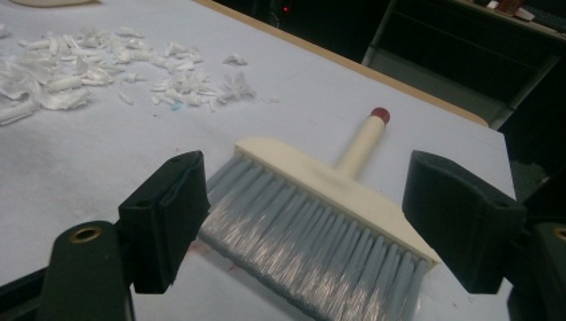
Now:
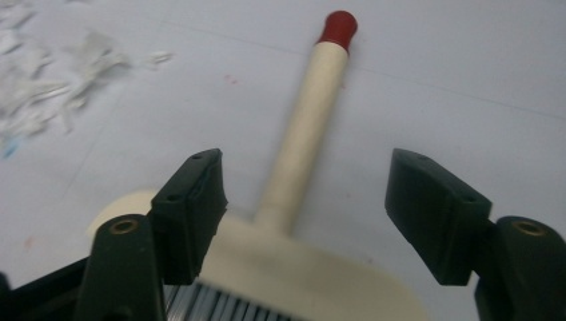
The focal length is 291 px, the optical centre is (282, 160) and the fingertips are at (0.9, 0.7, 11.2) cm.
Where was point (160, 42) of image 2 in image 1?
[274, 94]
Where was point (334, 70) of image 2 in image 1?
[378, 131]
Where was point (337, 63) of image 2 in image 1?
[380, 128]
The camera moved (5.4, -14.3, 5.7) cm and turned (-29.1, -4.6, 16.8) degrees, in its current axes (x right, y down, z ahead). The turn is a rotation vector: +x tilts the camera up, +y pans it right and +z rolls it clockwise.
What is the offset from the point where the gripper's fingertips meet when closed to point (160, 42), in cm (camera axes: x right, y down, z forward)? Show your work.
In image 1: (274, 94)
Lens distortion: small
With the camera's turn undone = (274, 94) rotated by (29.1, 4.6, -16.8) degrees = (248, -94)
Shift in y = -94 − 42 = -136 px
Pixels from centre = -94 − 160 = -254 px
Depth = (focal length × move down − pixels from centre × move ahead) / shift = (291 × (-14.3) − (-254) × 5.7) / (-136) = (-4161.3 − (-1447.8)) / (-136) = -2713.5 / (-136) = 20.0 cm
Right of the camera = (x − centre x) × depth / focal length = (160 − 282) × 20.0 / 291 = -8.4 cm
Down from the camera = (y − centre y) × depth / focal length = (42 − 160) × 20.0 / 291 = -8.1 cm
From the fingertips = (right, down, depth) − fingertips = (-8.4, -8.1, 20.0) − (0.9, 0.7, 11.2) = (-9.3, -8.8, 8.8) cm
Between the fingers? no
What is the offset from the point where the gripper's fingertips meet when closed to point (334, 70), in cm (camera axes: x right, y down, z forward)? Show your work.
In image 1: (378, 131)
Lens distortion: small
With the camera's turn undone = (378, 131) rotated by (29.1, 4.6, -16.8) degrees = (390, -87)
Shift in y = -87 − 70 = -157 px
Pixels from centre = -87 − 160 = -247 px
Depth = (focal length × move down − pixels from centre × move ahead) / shift = (291 × (-14.3) − (-247) × 5.7) / (-157) = (-4161.3 − (-1407.9)) / (-157) = -2753.4 / (-157) = 17.5 cm
Right of the camera = (x − centre x) × depth / focal length = (334 − 282) × 17.5 / 291 = 3.1 cm
Down from the camera = (y − centre y) × depth / focal length = (70 − 160) × 17.5 / 291 = -5.4 cm
From the fingertips = (right, down, depth) − fingertips = (3.1, -5.4, 17.5) − (0.9, 0.7, 11.2) = (2.2, -6.1, 6.3) cm
Between the fingers? no
